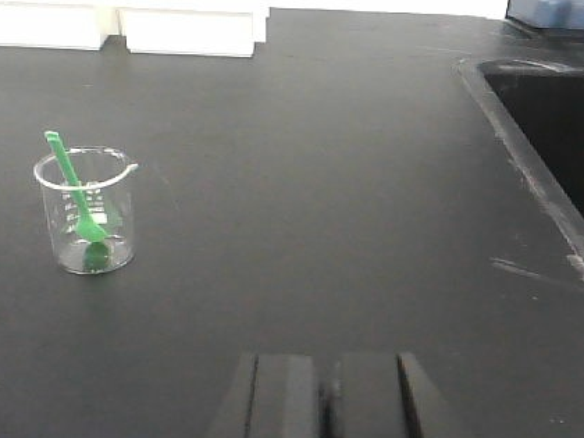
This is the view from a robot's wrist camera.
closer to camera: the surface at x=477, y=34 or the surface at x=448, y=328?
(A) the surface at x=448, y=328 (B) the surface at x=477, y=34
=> (A)
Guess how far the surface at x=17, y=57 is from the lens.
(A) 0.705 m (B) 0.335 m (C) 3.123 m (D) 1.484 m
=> (A)
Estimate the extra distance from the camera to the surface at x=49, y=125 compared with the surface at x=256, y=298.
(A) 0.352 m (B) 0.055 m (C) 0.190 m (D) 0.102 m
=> (C)
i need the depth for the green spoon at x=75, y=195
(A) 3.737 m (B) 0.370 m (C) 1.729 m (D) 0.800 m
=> (B)
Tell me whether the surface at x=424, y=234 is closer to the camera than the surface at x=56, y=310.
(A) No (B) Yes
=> (A)
